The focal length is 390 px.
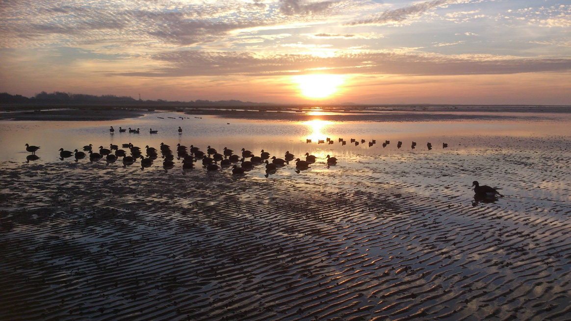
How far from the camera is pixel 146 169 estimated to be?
23.5 m

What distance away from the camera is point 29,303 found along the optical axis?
7.84 meters

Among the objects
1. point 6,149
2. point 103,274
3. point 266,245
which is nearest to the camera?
point 103,274

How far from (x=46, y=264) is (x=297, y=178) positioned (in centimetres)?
1301

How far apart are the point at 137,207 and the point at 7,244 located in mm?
4592

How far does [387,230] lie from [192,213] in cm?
683

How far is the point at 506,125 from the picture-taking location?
62.4 m

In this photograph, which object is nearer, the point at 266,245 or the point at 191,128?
the point at 266,245

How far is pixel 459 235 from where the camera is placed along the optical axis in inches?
473

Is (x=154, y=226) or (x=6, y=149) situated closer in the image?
(x=154, y=226)

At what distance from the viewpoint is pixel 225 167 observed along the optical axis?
2481 centimetres

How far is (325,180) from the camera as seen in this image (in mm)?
20234

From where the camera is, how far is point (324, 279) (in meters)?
8.98

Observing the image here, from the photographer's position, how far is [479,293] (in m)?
8.36

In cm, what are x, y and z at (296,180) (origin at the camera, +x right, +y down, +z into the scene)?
(57, 104, 2025)

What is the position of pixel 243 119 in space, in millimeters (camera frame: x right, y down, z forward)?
(-8009, -7685, 73688)

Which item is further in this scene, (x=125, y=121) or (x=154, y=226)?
(x=125, y=121)

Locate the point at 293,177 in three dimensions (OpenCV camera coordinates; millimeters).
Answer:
(439, 905, 21172)

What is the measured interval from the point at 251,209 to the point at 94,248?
5718mm

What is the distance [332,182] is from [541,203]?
8859mm

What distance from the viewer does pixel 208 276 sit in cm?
910

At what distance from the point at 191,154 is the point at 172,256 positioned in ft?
63.0

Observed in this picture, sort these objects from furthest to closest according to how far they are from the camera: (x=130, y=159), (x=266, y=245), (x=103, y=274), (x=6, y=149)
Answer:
(x=6, y=149) → (x=130, y=159) → (x=266, y=245) → (x=103, y=274)
